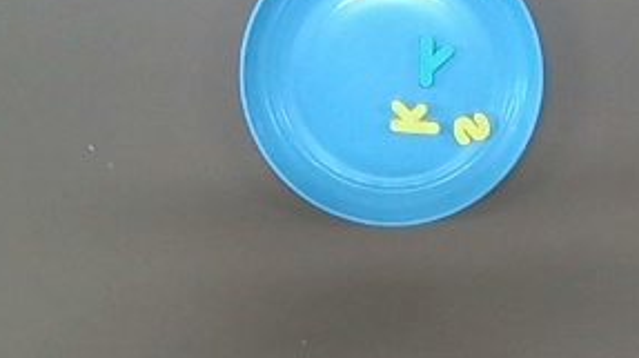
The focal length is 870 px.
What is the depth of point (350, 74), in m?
0.578
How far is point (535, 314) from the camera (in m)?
0.611
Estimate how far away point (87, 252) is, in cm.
60.7
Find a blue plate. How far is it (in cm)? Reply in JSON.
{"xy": [392, 63], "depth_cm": 57.7}
